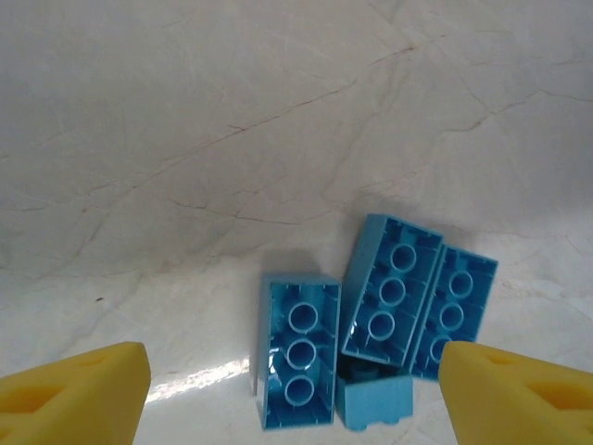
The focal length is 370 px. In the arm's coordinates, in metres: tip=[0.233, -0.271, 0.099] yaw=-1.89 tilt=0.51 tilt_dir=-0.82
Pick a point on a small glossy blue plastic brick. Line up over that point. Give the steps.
Small glossy blue plastic brick: pixel (299, 310)
Going straight down, the gripper lands at: (248, 297)
Gap right in the picture: about 0.020 m
Gap up in the picture: about -0.002 m
Picture right, in the arm's axes = (cos(yaw), sin(yaw)) = (cos(-1.89), sin(-1.89)) = (-0.314, -0.949)
Picture up, in the arm's axes = (-sin(yaw), cos(yaw)) = (0.949, -0.314)
Move = gap right * picture right + gap up * picture up = 0.020 * (-0.314, -0.949) + (-0.002) * (0.949, -0.314) = (-0.008, -0.018) m
Target = tip + move = (0.233, -0.271) + (-0.008, -0.018) = (0.225, -0.289) m
Distance to move = sqrt((-0.008)^2 + (-0.018)^2) = 0.01970 m
Lined up before moving (within 0.02 m)? 0.01970 < 0.02, so yes
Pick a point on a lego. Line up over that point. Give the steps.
Lego: pixel (373, 391)
Going straight down, the gripper lands at: (248, 297)
Gap right in the picture: about 0.048 m
Gap up in the picture: about -0.036 m
Picture right, in the arm's axes = (cos(yaw), sin(yaw)) = (cos(-1.89), sin(-1.89)) = (-0.314, -0.949)
Picture up, in the arm's axes = (-sin(yaw), cos(yaw)) = (0.949, -0.314)
Move = gap right * picture right + gap up * picture up = 0.048 * (-0.314, -0.949) + (-0.036) * (0.949, -0.314) = (-0.049, -0.034) m
Target = tip + move = (0.233, -0.271) + (-0.049, -0.034) = (0.184, -0.305) m
Distance to move = sqrt((-0.049)^2 + (-0.034)^2) = 0.060 m
Lined up before moving (within 0.02 m)? 0.060 >= 0.02, so no
